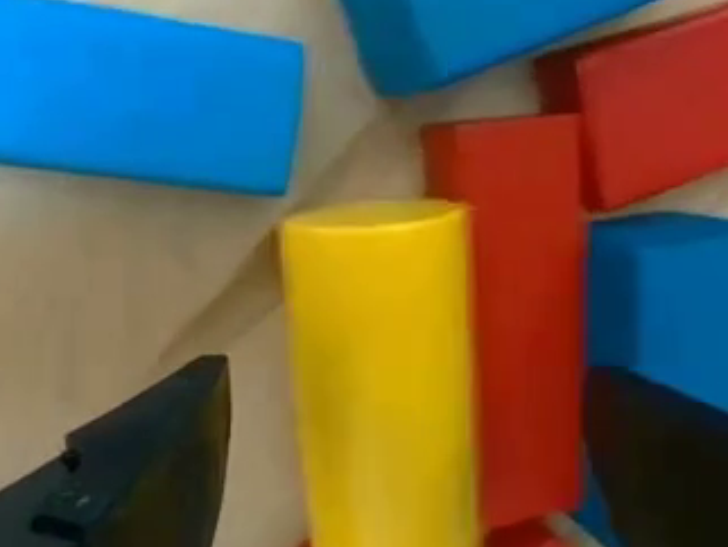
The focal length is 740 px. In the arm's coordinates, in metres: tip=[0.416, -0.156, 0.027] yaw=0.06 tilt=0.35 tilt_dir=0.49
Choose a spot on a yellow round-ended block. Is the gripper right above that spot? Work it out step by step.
Yellow round-ended block: at (385, 392)
Where the gripper would land: (407, 398)
Error right in the image: about -0.003 m
Error up in the image: about 0.001 m
Image right, in the arm's axes = (cos(yaw), sin(yaw)) = (cos(0.06), sin(0.06)) = (0.998, 0.060)
Image up, in the arm's axes = (-sin(yaw), cos(yaw)) = (-0.060, 0.998)
Move = error right * image right + error up * image up = -0.003 * (0.998, 0.060) + 0.001 * (-0.060, 0.998) = (-0.003, 0.001) m
Target = tip + move = (0.416, -0.156) + (-0.003, 0.001) = (0.413, -0.155) m
Length of the move = sqrt((-0.003)^2 + 0.001^2) = 0.003 m
Lined up (within 0.02 m)? 0.003 < 0.02, so yes
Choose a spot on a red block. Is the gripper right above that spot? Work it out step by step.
Red block: at (532, 313)
Where the gripper would land: (407, 398)
Error right in the image: about 0.028 m
Error up in the image: about 0.008 m
Image right, in the arm's axes = (cos(yaw), sin(yaw)) = (cos(0.06), sin(0.06)) = (0.998, 0.060)
Image up, in the arm's axes = (-sin(yaw), cos(yaw)) = (-0.060, 0.998)
Move = error right * image right + error up * image up = 0.028 * (0.998, 0.060) + 0.008 * (-0.060, 0.998) = (0.027, 0.010) m
Target = tip + move = (0.416, -0.156) + (0.027, 0.010) = (0.443, -0.146) m
Length of the move = sqrt(0.027^2 + 0.010^2) = 0.029 m
Lined up (within 0.02 m)? 0.029 >= 0.02, so no
